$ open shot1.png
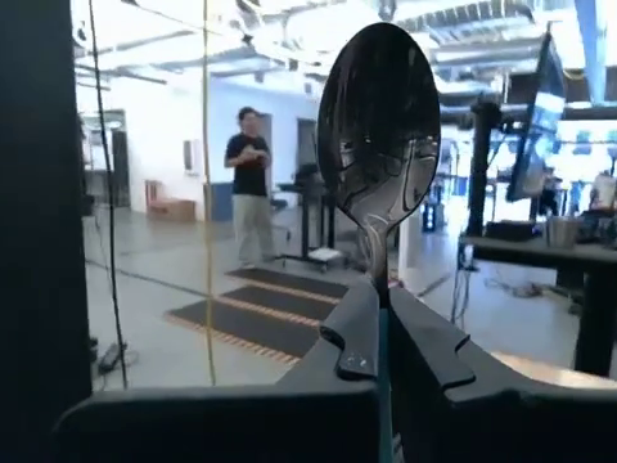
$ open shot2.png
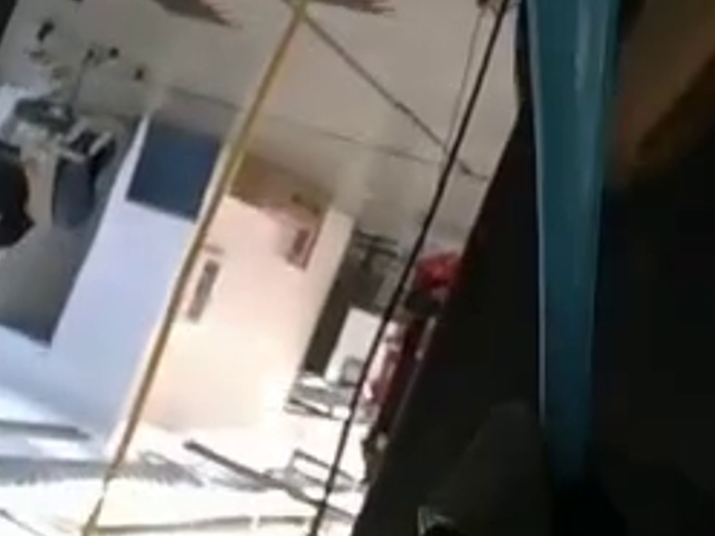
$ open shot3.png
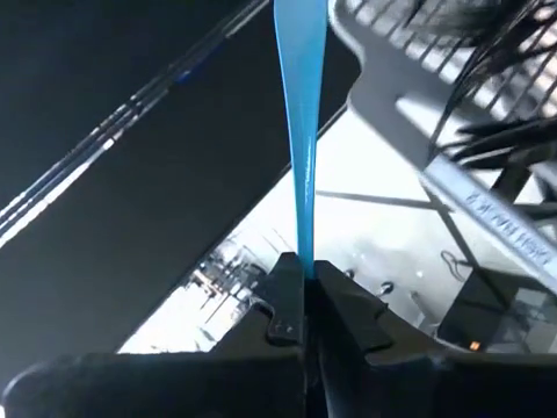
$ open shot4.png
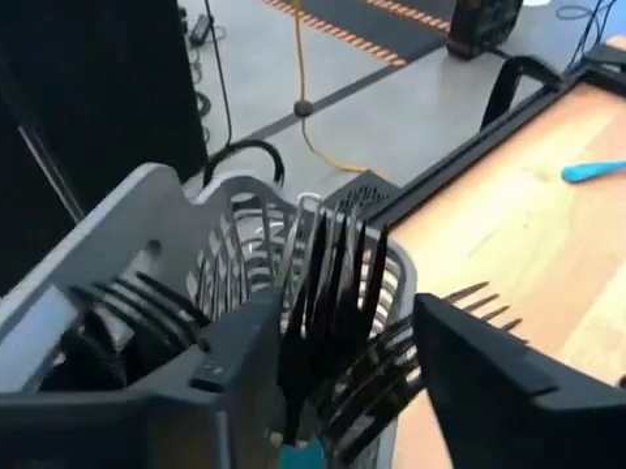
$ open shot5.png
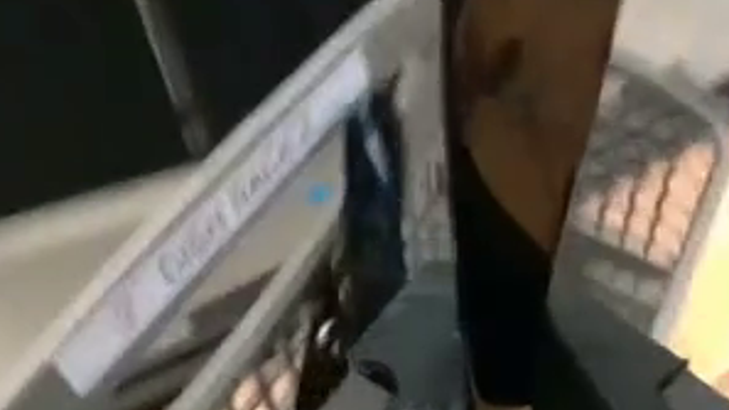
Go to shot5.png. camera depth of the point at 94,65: 1.4 m.
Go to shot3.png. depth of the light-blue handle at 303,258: 0.1 m.
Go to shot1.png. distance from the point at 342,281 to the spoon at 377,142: 3.8 m.
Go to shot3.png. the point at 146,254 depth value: 1.1 m.
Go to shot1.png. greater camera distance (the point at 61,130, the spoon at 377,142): The point at 61,130.
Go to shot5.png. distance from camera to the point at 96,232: 1.6 m.
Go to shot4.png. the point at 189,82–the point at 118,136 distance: 0.3 m.
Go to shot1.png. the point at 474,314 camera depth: 3.0 m.
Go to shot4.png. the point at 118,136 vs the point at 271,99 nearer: The point at 118,136.
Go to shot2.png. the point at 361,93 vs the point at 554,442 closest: The point at 554,442.
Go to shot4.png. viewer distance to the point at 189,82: 1.4 m.
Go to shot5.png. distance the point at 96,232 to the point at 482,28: 1.6 m.
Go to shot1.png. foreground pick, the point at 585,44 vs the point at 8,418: The point at 8,418.
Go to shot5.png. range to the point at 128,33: 1.3 m.
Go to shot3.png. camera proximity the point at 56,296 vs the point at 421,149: The point at 421,149.
